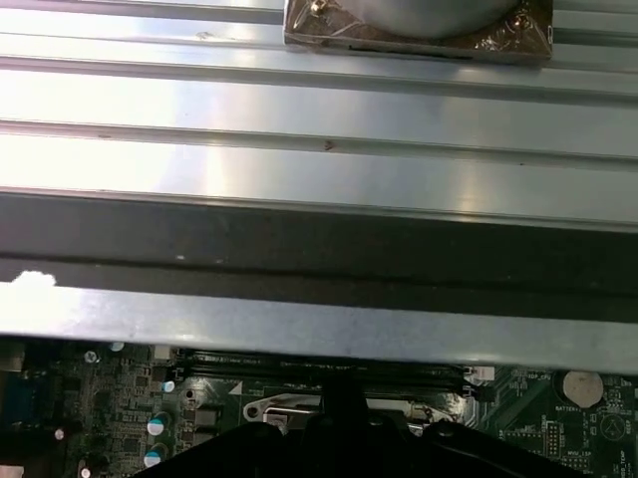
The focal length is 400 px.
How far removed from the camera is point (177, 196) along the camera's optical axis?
0.23 metres

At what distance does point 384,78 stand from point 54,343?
23.2cm

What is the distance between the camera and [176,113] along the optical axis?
0.771ft

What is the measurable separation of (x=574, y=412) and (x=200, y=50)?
28.7 cm

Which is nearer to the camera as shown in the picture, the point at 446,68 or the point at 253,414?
the point at 253,414

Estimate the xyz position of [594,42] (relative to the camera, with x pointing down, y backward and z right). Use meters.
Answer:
(-0.127, -0.246, 0.175)

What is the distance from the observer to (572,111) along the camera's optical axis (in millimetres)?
242

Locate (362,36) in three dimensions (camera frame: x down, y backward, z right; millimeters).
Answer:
(-122, -231, 27)

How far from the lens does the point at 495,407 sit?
19.5 centimetres

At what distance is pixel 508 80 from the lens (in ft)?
0.79

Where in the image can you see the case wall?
(300, 250)

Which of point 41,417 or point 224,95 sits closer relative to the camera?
point 41,417

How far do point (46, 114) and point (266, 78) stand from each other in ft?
0.43

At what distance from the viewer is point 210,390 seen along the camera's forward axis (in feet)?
0.64

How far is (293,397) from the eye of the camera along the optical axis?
19.3 cm

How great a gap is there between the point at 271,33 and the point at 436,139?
0.392ft

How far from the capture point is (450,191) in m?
0.24
